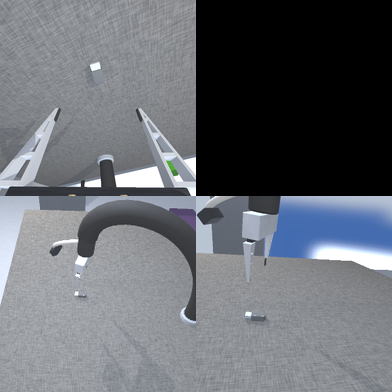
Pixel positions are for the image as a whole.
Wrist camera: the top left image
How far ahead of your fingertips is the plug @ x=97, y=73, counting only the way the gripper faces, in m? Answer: 0.110 metres
